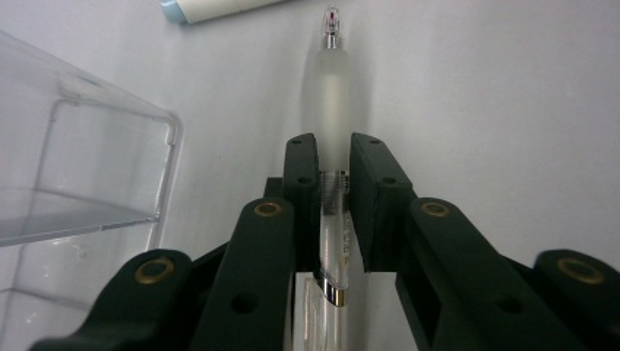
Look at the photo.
What's the camera's distance to the surface at column 27, row 272? -> Seen from the camera, the surface at column 27, row 272 lies at a depth of 5.3 in.
What's the camera's distance to the surface at column 307, row 141? -> Seen from the camera, the surface at column 307, row 141 lies at a depth of 4.0 in.
What's the camera's distance to the surface at column 432, row 307? -> Seen from the camera, the surface at column 432, row 307 lies at a depth of 2.6 in.
What's the camera's distance to the surface at column 12, row 103? -> Seen from the camera, the surface at column 12, row 103 lies at a depth of 5.4 in.
What's the camera's distance to the surface at column 268, row 111? -> Seen from the camera, the surface at column 268, row 111 lies at a depth of 4.9 in.
